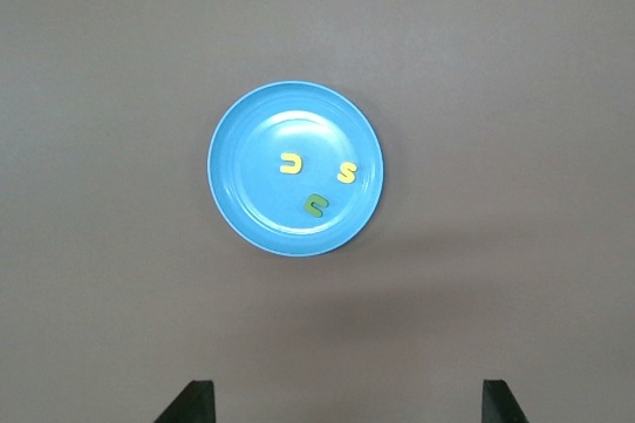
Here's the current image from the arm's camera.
<question>left or right of the gripper, the blue plate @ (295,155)?</question>
<answer>Left.</answer>
<question>Along the approach axis, how far is the blue plate ahead of the jaws?</question>
<answer>Roughly 14.5 in.</answer>
